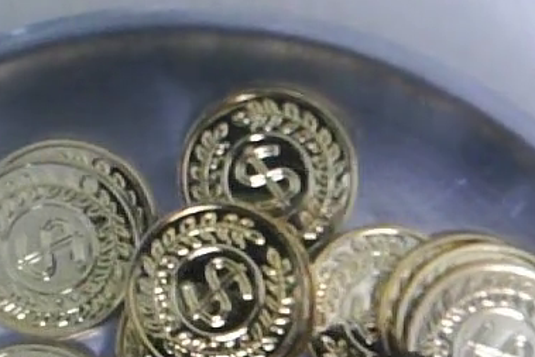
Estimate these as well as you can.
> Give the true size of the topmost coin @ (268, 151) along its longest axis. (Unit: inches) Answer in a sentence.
I'd say 1.3 inches.
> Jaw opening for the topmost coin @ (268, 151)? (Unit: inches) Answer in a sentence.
My estimate is 0.9 inches.
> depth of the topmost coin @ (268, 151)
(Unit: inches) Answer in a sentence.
The topmost coin @ (268, 151) sits about 5.2 inches away.
